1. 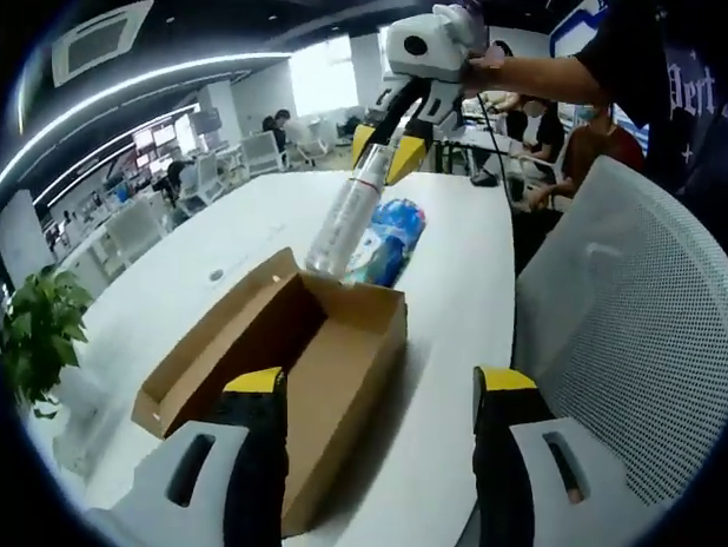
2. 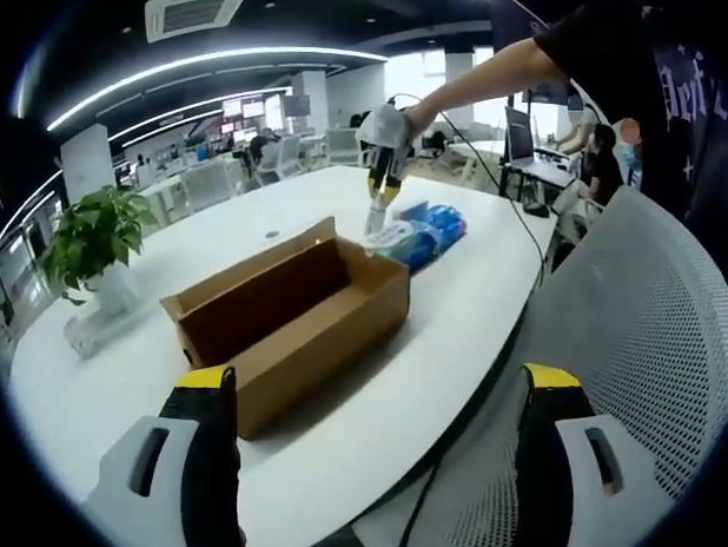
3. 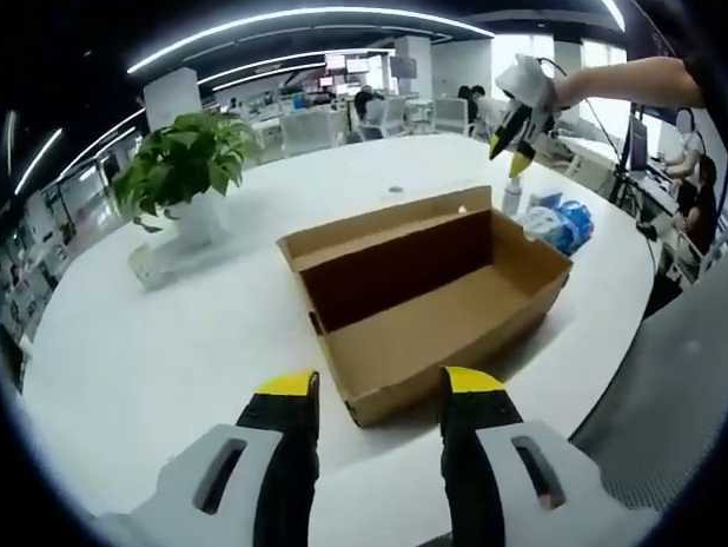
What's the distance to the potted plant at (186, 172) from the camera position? approximately 357 mm
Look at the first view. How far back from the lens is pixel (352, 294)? approximately 316 mm
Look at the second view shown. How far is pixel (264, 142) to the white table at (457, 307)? approximately 2932 mm
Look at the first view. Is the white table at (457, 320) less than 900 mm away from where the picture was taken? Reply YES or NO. YES
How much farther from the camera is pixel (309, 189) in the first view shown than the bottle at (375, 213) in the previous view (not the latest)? 373 mm
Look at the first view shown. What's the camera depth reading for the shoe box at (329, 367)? approximately 313 mm
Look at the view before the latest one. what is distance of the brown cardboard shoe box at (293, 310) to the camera approximately 394 mm
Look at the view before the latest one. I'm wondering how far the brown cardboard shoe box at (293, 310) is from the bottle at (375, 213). approximately 247 mm
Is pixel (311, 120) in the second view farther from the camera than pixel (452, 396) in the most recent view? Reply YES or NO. YES
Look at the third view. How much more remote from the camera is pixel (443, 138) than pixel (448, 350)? approximately 783 mm
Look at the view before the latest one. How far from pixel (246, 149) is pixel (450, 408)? approximately 3670 mm
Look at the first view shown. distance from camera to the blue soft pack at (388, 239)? approximately 421 mm
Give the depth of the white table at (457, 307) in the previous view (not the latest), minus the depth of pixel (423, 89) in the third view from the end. 178 mm
